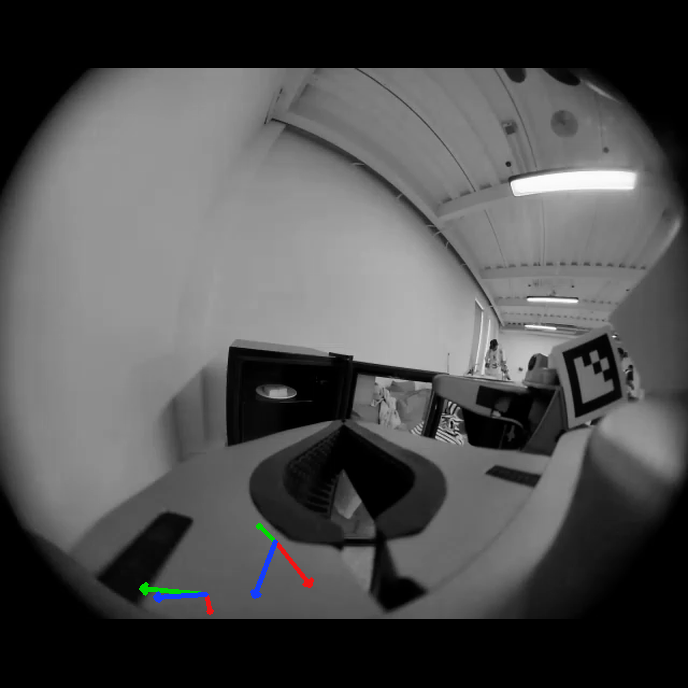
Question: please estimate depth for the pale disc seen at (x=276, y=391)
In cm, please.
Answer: 53

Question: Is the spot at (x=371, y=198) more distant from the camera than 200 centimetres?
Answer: No.

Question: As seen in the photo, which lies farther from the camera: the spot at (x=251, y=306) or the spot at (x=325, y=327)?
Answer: spot at (x=325, y=327)

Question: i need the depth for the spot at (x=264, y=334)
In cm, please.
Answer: 81

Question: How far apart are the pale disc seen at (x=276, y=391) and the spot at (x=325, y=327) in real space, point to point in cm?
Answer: 56

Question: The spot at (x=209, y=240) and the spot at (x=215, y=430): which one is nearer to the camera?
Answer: spot at (x=209, y=240)

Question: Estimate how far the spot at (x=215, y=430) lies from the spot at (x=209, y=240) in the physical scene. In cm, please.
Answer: 100

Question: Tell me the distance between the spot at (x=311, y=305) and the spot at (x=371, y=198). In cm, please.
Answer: 110

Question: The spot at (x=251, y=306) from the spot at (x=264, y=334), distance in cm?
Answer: 16

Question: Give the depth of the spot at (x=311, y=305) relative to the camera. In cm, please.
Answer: 94

